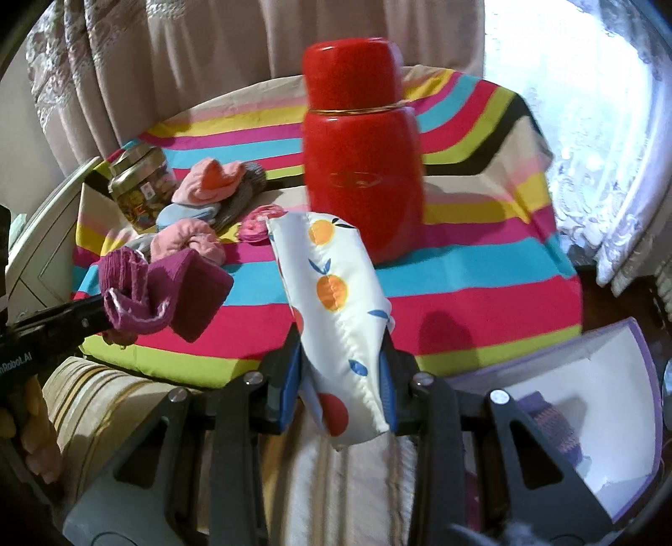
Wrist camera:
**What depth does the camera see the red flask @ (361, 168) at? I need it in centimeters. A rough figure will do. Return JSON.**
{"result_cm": 21}

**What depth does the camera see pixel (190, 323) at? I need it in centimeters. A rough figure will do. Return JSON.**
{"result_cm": 14}

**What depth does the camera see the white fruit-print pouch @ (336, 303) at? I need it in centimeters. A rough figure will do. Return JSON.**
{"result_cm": 11}

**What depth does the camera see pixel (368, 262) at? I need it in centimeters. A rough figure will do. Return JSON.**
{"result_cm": 11}

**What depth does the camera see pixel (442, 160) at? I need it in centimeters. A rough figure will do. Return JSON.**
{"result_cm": 43}

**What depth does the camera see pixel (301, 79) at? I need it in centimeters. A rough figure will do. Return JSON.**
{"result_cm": 50}

